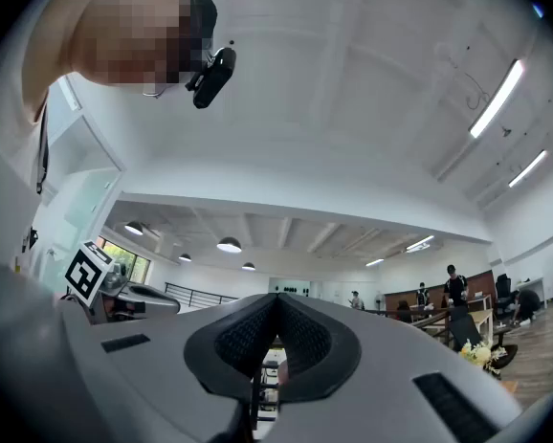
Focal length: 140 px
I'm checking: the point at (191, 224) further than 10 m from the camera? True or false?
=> False.
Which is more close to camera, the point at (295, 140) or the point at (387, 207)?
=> point at (387, 207)
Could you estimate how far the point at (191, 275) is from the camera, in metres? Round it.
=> 6.5
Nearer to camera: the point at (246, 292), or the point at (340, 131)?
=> point at (340, 131)
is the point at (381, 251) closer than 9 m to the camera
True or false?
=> True.
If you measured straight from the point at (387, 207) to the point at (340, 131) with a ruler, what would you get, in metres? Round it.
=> 1.4
